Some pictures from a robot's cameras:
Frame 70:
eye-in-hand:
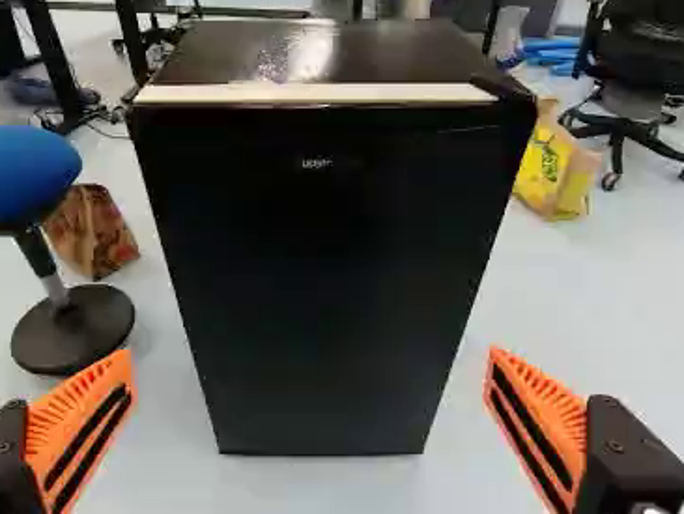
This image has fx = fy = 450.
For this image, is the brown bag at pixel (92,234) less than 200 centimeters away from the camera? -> Yes.
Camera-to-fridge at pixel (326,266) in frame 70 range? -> 62.4 centimeters.
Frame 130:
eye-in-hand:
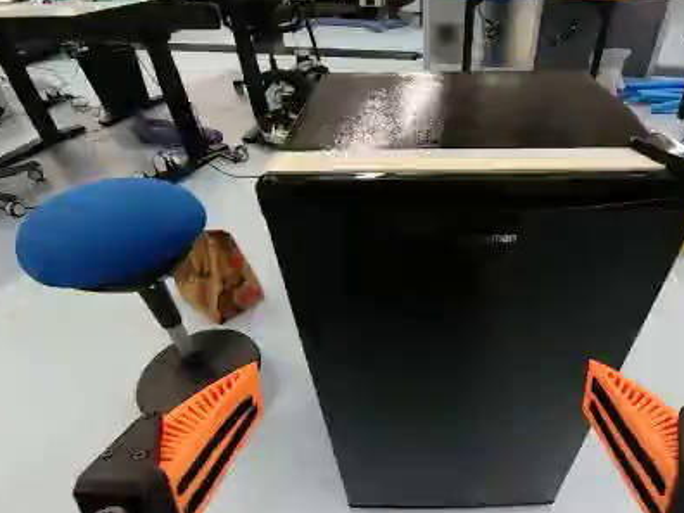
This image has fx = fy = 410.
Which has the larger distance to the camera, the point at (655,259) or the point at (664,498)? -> The point at (655,259).
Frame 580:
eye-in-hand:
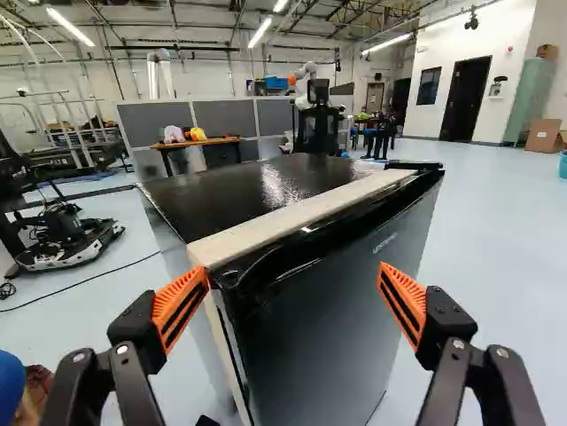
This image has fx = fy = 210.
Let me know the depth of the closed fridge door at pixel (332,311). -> 24.9 centimeters.
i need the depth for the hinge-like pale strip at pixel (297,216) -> 23.5 centimeters.
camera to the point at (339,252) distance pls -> 22.3 centimeters.
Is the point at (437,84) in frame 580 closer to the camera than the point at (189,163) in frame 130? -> No.
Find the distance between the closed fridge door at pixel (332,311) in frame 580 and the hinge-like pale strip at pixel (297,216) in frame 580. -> 12.0 centimeters.
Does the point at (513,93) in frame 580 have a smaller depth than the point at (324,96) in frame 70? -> No.
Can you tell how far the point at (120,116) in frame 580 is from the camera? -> 240.8 centimeters.
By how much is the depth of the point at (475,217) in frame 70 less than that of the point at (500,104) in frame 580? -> 434.5 centimeters.
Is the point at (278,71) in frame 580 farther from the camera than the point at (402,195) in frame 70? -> Yes.
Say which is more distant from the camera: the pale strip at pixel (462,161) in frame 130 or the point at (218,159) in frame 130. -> The point at (218,159) in frame 130.
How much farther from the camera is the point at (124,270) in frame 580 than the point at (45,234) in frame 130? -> 69.7 centimeters.
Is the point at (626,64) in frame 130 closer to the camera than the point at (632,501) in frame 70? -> No.
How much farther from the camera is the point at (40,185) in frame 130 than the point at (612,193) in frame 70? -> 59.2 centimeters.
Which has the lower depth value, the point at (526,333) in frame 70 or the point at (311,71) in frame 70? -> The point at (311,71) in frame 70.
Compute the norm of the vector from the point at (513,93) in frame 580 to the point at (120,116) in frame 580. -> 761.8 centimeters.
